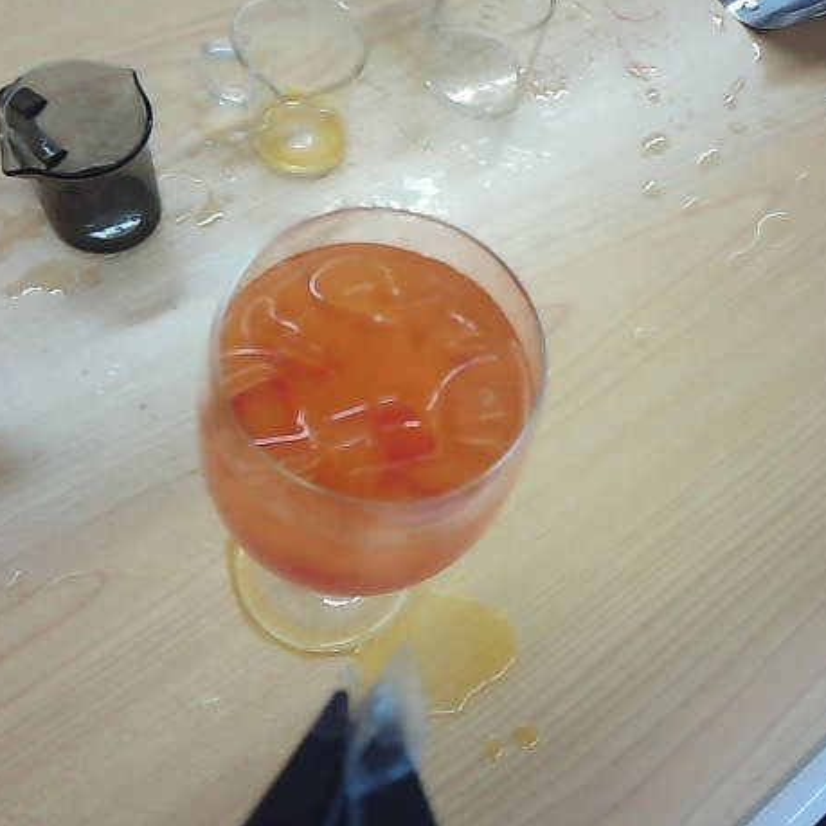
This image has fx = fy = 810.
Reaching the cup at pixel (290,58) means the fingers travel 7.2 cm to the left, 2.6 cm up and 40.5 cm forward.
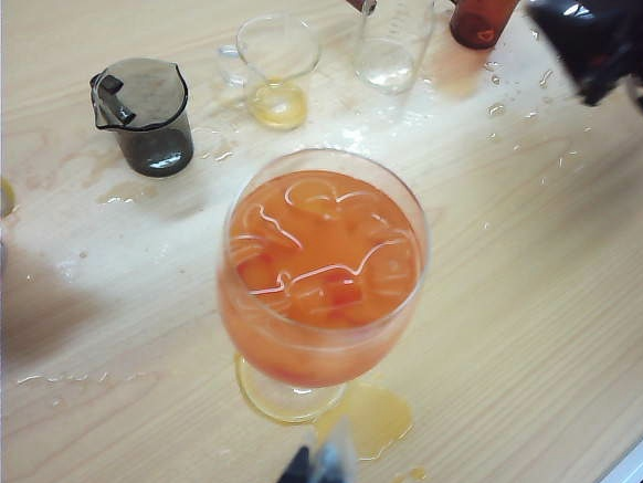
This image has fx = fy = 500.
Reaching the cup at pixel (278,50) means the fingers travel 6.8 cm to the left, 3.1 cm up and 41.2 cm forward.
